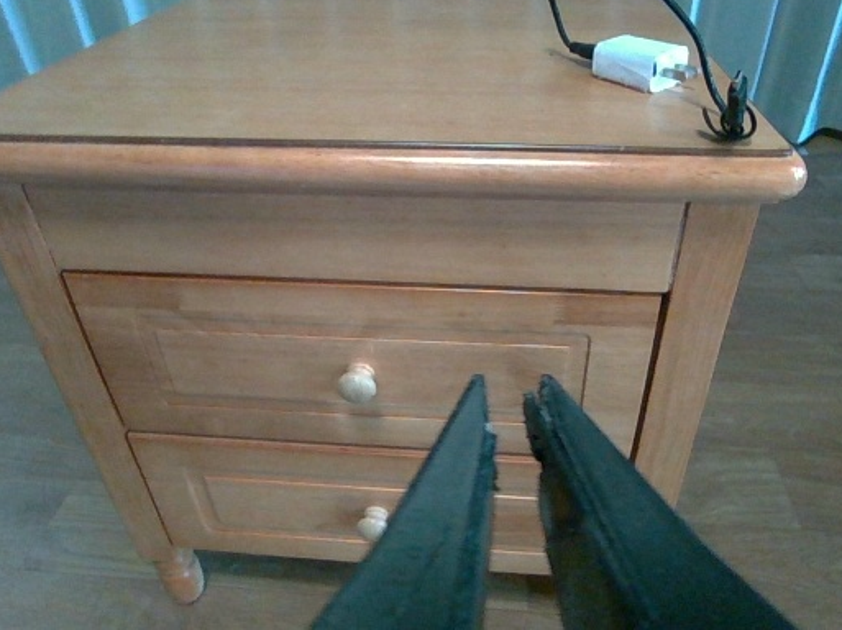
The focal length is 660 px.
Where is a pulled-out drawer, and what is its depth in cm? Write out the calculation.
Position in the image: (204, 358)
Endpoints: (94, 355), (644, 376)
Size in pixels = √((644 - 94)² + (376 - 355)²) = 550 px
Actual size ≈ 36.7 cm
Depth = focal length × actual size / size in pixels = 660 × 36.7 / 550 = 44.0 cm
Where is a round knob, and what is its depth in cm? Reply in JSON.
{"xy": [356, 384], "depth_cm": 41.1}
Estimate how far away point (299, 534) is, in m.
0.54
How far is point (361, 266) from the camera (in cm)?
38.2
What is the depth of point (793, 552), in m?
0.67
